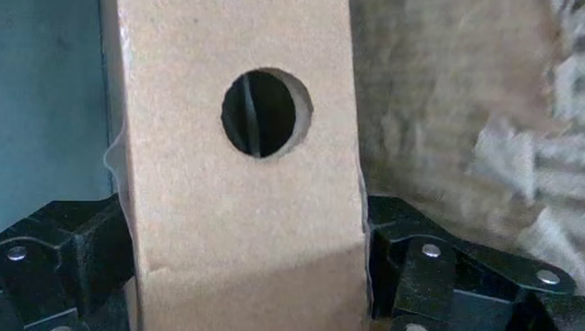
Relative to the camera, point (305, 283) sits at a depth of 0.12 meters.
Seen from the camera, point (521, 54) lies at a depth of 0.13 meters.
Of the two, point (536, 115) and point (430, 150), the one nearest the camera is point (536, 115).
The distance from the camera to point (497, 327) comes out to 0.11 meters.
Measured from the camera, point (191, 73) is 0.11 meters away.
From the viewpoint of this photo, point (171, 234) is 0.11 meters away.
